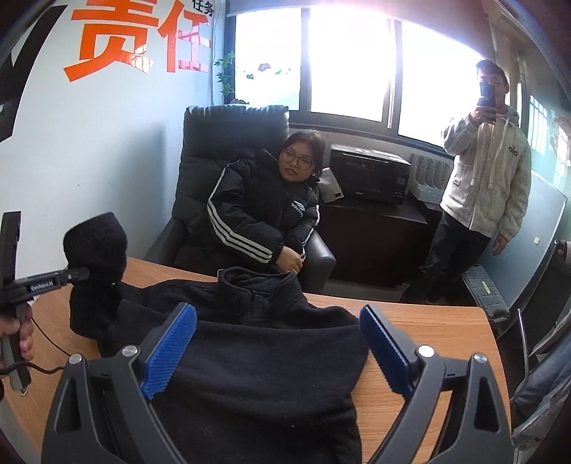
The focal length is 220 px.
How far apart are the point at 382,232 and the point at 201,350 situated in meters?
1.176

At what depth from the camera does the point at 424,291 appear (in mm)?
1099

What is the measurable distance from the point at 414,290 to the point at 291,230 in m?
0.921

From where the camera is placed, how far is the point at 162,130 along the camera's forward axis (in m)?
0.999

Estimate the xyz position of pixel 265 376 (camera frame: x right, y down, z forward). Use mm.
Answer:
(-21, 212, 297)

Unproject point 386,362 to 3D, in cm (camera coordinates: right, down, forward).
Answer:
(4.6, 5.2, 7.6)

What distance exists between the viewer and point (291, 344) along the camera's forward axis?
35.0 cm

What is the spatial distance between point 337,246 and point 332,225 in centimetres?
14.5

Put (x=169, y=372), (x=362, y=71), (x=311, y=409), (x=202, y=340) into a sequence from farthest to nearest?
1. (x=362, y=71)
2. (x=202, y=340)
3. (x=311, y=409)
4. (x=169, y=372)

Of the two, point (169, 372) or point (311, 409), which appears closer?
point (169, 372)

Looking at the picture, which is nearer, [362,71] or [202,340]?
[202,340]

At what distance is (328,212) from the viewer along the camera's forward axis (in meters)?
1.213

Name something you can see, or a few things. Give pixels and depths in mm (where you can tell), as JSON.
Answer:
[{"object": "black garment", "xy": [250, 357], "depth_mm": 327}, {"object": "windows", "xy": [353, 68]}]

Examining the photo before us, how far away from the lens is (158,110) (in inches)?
35.99

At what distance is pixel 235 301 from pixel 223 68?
1.857 metres

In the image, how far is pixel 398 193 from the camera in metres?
1.227

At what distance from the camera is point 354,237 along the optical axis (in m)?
1.256

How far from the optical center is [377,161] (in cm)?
115.0
